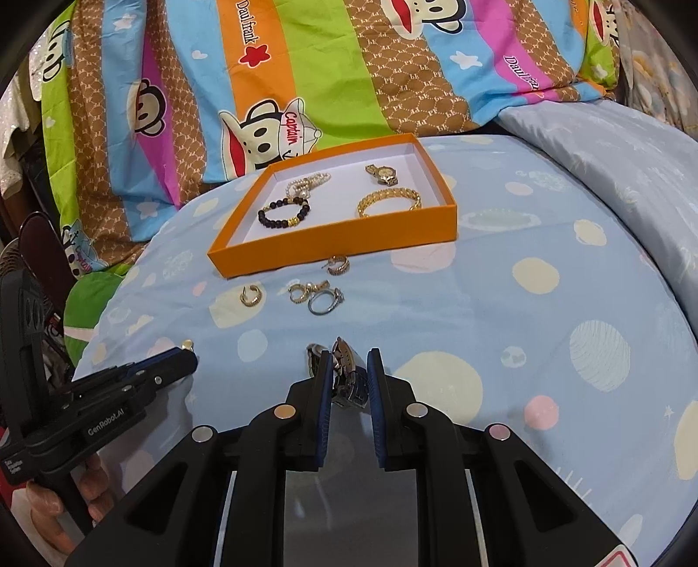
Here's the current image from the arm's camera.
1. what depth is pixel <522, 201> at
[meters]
0.207 meters
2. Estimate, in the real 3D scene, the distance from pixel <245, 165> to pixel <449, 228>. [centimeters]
46.3 centimeters
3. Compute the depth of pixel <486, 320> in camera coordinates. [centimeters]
14.3 centimeters
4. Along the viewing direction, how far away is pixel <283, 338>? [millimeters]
173 millimeters
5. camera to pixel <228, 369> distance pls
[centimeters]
16.8 centimeters
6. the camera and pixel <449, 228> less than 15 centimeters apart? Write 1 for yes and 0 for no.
0
